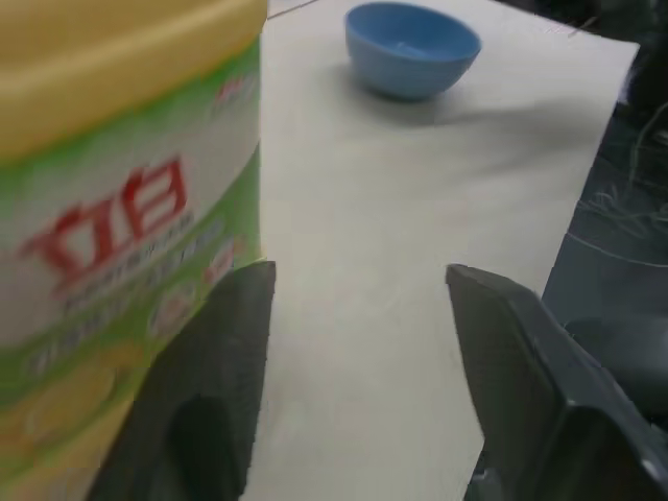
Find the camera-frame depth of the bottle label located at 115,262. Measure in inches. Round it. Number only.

4

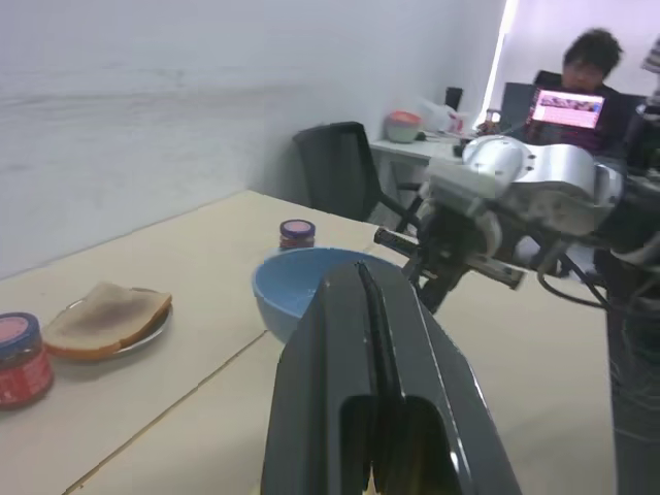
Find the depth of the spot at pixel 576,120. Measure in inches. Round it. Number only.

54

